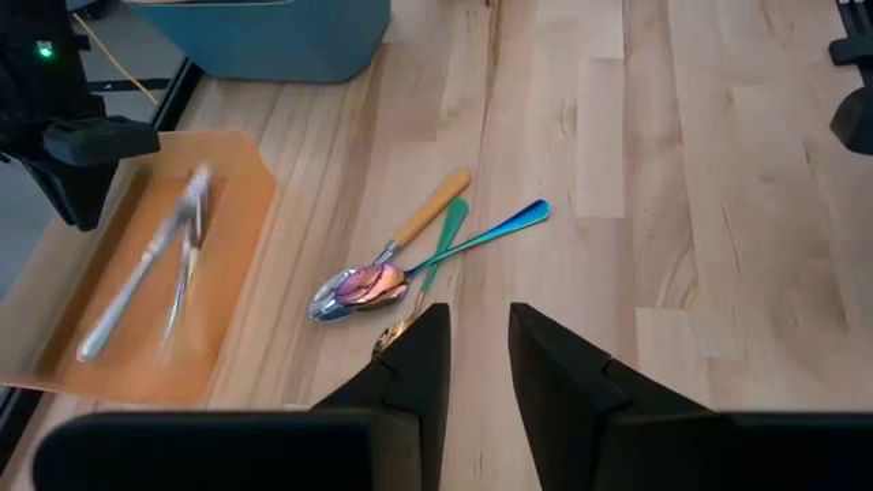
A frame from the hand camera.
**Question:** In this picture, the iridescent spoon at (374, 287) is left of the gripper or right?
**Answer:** left

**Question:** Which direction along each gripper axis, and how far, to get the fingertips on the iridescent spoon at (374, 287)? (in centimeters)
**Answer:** left 6.6 cm, down 10.0 cm, forward 24.1 cm

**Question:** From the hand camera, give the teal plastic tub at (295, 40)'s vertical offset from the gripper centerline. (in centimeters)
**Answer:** up 10.5 cm

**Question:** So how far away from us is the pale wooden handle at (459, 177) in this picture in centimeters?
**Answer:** ~42.5 cm

